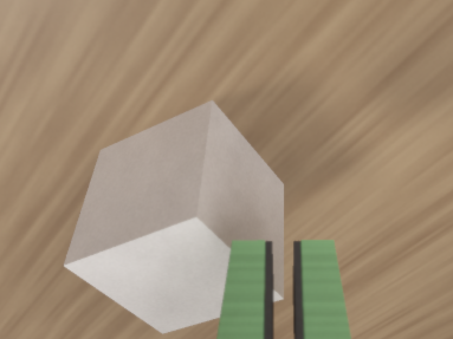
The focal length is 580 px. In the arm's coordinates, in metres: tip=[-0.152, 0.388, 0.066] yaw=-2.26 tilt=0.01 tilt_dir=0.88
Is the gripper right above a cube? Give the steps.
Cube: at (176, 217)
Going straight down, the gripper lands at: (283, 118)
Offset right in the image ~ -0.024 m
Offset up in the image ~ 0.004 m
Image right, in the arm's axes = (cos(yaw), sin(yaw)) = (cos(-2.26), sin(-2.26)) = (-0.636, -0.772)
Image up, in the arm's axes = (-sin(yaw), cos(yaw)) = (0.772, -0.636)
Move = offset right * image right + offset up * image up = -0.024 * (-0.636, -0.772) + 0.004 * (0.772, -0.636) = (0.018, 0.016) m
New position = tip + move = (-0.152, 0.388) + (0.018, 0.016) = (-0.134, 0.404) m
Distance to move = sqrt(0.018**2 + 0.016**2) = 0.024 m
Lined up (within 0.02 m)? 0.024 >= 0.02, so no
